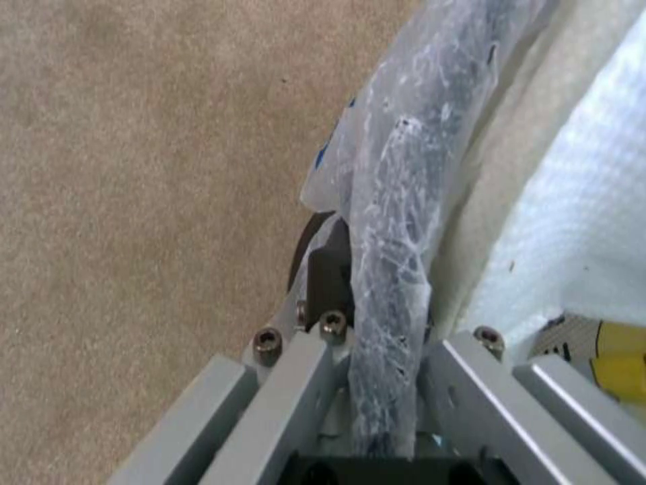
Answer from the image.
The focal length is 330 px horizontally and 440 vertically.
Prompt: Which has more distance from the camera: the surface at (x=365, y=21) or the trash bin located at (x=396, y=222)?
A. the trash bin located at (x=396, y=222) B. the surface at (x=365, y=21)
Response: B. the surface at (x=365, y=21)

